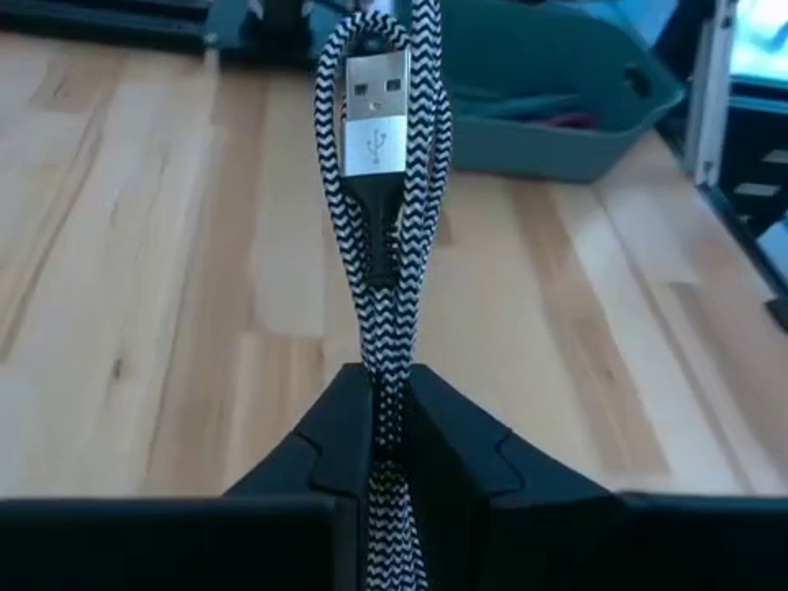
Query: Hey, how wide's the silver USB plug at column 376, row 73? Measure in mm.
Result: 11 mm
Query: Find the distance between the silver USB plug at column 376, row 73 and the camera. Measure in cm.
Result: 9.2 cm
